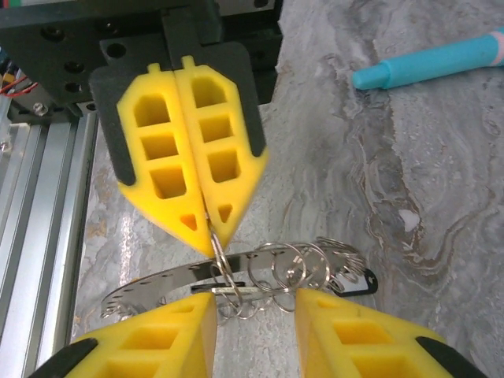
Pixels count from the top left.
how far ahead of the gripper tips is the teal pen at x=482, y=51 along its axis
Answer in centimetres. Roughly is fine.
It's 30 centimetres.
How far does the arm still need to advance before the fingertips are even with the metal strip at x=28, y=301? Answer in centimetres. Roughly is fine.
Looks like 11 centimetres.
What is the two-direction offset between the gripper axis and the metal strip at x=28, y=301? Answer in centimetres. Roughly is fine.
The in-plane displacement from the gripper axis to the metal strip at x=28, y=301 amounts to 18 centimetres to the left and 11 centimetres down.
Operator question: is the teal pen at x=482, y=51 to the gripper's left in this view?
No
